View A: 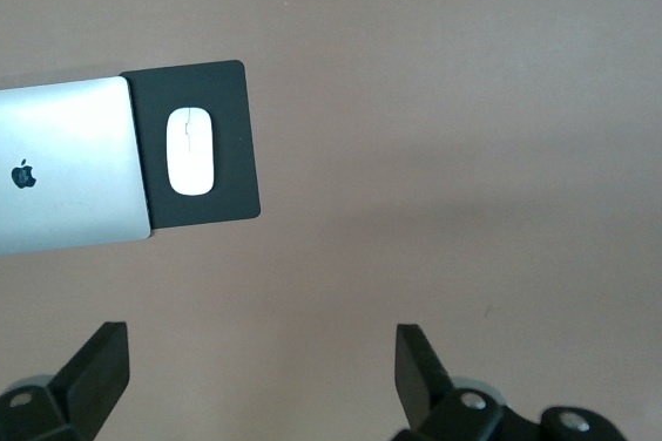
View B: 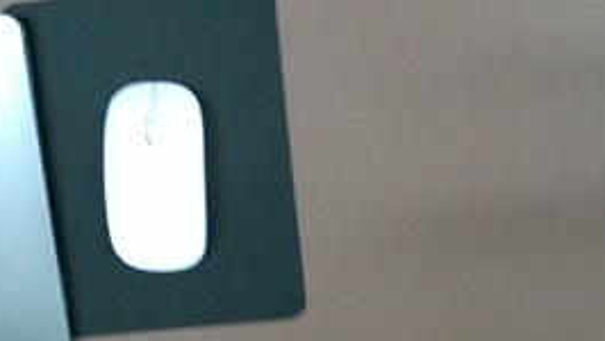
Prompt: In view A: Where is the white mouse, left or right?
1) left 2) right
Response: 1) left

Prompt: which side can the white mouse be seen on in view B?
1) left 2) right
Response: 1) left

